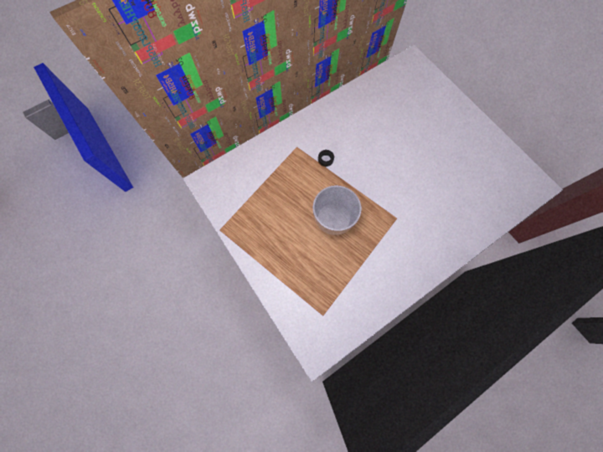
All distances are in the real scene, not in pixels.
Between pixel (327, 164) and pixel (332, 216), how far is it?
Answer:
181 mm.
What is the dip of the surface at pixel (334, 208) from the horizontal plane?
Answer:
0°.
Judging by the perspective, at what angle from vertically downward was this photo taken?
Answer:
18°.
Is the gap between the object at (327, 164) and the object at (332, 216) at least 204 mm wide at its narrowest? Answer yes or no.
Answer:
No.
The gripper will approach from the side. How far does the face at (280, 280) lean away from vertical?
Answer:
86°.
